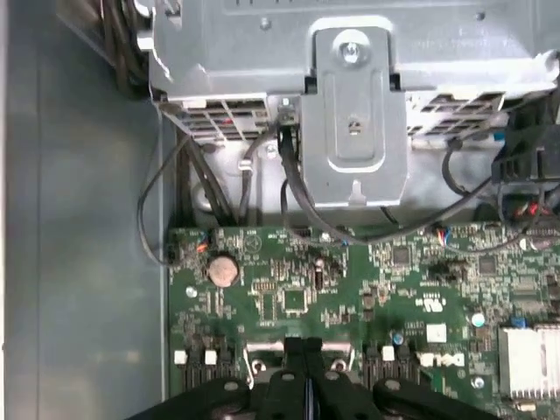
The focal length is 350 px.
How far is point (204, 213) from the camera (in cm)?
26.1
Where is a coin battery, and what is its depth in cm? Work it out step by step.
Position in the image: (223, 270)
Opposite edges: (206, 271), (239, 271)
Size in pixels = 239 - 206 = 33 px
True size ~ 2.2 cm
Distance = focal length * true size / size in pixels = 350 * 2.2 / 33 = 23.3 cm
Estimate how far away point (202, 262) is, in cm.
24.4
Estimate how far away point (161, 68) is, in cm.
16.7
